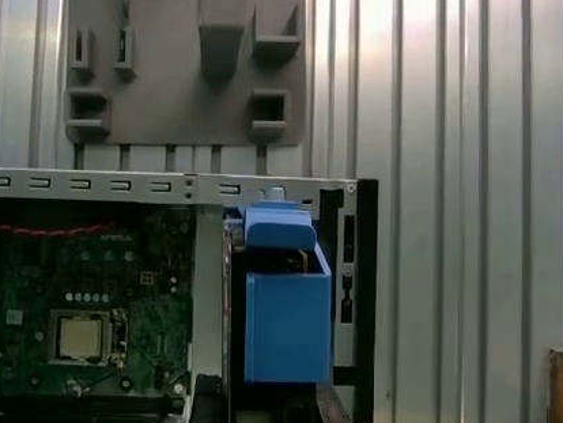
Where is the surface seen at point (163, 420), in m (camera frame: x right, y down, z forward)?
(-0.096, 0.170, 0.442)

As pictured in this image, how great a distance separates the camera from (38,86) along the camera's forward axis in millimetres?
445

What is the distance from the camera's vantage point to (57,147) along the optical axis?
447 mm

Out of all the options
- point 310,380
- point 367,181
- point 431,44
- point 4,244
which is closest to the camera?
point 310,380

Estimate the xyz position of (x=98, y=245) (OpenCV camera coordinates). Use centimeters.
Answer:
(-15.1, 2.8, 43.6)

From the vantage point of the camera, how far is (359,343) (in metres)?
0.31

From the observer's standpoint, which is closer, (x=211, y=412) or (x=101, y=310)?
(x=211, y=412)

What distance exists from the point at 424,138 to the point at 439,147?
0.02m

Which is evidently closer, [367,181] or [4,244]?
[367,181]

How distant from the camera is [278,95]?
431 millimetres

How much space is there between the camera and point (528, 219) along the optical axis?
1.637 ft

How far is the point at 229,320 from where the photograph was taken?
13.7 centimetres

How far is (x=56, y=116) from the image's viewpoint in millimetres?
447

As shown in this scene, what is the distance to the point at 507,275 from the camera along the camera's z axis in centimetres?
49.7

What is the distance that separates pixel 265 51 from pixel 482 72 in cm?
20.0

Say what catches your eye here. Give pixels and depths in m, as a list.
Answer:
- blue bracket (287,313): 0.127 m

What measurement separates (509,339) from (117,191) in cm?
37.8

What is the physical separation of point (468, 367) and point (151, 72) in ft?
1.24
